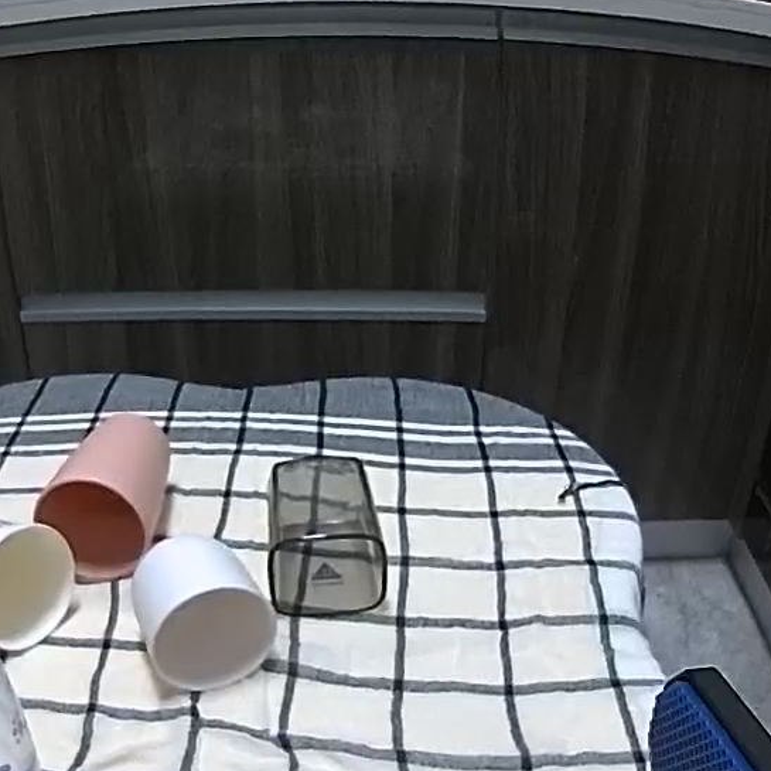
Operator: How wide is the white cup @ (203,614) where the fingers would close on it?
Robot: 6.3 centimetres
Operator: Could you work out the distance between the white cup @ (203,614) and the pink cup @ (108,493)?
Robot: 12.6 centimetres
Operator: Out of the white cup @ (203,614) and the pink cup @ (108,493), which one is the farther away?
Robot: the pink cup
